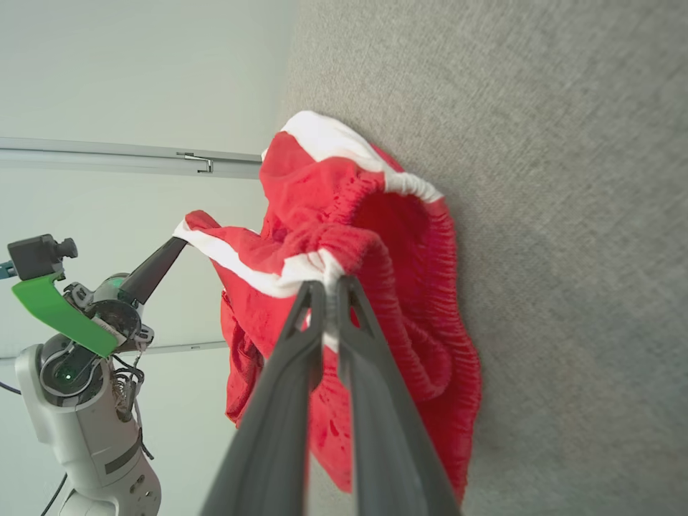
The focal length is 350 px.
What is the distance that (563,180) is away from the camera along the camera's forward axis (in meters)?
0.104

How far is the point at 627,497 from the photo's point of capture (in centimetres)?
10.5

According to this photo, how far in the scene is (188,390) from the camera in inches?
51.92

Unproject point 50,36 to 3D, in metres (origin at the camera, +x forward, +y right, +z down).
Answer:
(0.525, -0.477, -0.362)

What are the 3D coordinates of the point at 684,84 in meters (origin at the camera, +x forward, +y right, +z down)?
(0.077, 0.073, -0.037)

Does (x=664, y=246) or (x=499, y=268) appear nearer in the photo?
(x=664, y=246)

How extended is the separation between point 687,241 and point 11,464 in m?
1.474

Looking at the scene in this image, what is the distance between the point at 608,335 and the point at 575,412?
30mm

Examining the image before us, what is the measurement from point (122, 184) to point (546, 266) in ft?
2.868

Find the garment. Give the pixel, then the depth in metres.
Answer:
(404,236), 0.151 metres

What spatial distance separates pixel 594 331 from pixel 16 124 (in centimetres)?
89.2

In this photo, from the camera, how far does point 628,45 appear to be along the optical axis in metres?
0.084

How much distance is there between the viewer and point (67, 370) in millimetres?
283

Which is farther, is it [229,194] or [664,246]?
[229,194]

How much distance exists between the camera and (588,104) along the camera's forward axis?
0.095 m

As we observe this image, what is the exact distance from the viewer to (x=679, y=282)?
0.086m

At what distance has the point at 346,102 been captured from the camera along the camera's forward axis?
0.212 meters

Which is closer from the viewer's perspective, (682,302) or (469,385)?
(682,302)
